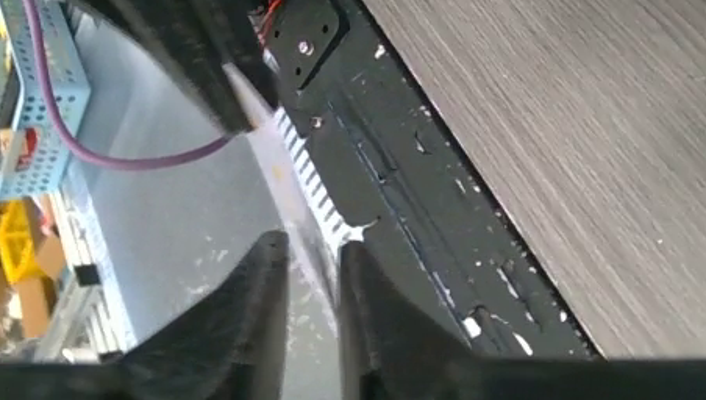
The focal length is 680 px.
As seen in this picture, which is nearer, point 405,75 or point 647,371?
point 647,371

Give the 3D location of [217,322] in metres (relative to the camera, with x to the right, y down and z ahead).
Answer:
(-0.018, 0.016, 0.090)

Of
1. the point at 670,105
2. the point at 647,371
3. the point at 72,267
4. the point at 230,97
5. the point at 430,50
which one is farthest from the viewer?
the point at 72,267

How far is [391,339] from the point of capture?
0.277 ft

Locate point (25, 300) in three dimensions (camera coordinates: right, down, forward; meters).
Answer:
(-1.954, 0.600, 3.967)

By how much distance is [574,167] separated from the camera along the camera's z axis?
0.335m

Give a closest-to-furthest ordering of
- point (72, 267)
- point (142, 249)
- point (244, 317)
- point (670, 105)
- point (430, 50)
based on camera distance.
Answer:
point (244, 317) → point (670, 105) → point (430, 50) → point (142, 249) → point (72, 267)

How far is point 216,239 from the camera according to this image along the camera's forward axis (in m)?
0.600

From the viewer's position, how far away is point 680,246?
0.983 ft

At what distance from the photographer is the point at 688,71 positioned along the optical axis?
0.956 feet

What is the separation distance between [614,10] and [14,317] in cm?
444.0

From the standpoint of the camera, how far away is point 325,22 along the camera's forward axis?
457mm

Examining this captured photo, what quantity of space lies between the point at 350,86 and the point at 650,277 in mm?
225

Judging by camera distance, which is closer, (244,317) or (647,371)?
(647,371)

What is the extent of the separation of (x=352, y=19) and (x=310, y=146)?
0.095 metres

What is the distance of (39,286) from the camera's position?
155.75 inches

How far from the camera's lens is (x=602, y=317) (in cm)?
33.0

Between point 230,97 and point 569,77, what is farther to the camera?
point 569,77

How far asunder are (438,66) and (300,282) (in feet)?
0.648

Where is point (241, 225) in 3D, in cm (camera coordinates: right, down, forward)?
(-9.5, 2.1, 56.8)

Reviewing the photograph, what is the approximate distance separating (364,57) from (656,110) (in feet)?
0.638

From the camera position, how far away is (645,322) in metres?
0.313

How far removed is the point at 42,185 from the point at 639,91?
2.709 feet
